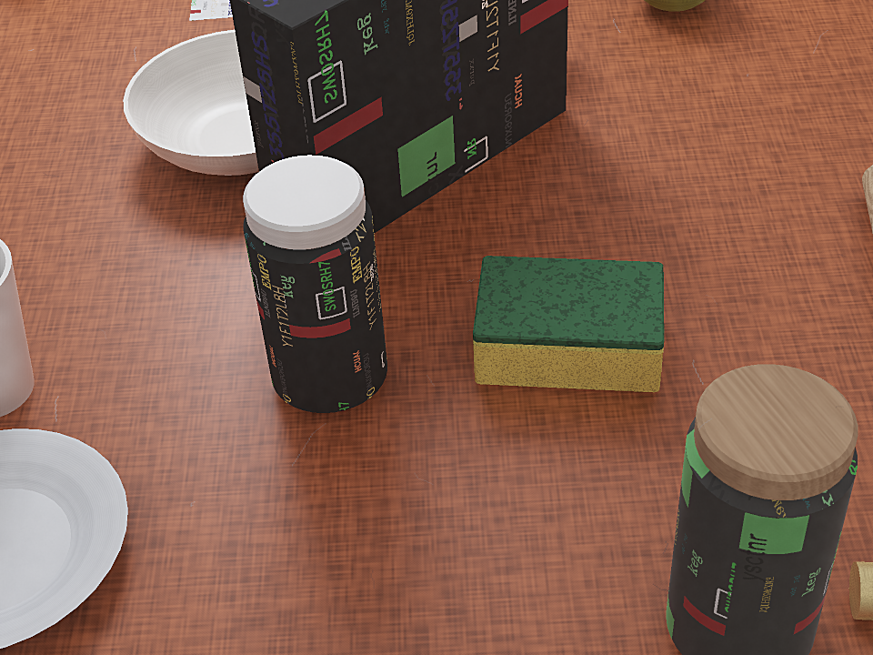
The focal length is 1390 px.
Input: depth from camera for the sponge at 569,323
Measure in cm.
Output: 74.7
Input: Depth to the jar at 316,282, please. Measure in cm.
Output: 68.8
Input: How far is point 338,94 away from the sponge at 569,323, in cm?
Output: 18.4
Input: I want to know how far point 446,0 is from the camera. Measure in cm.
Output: 81.0
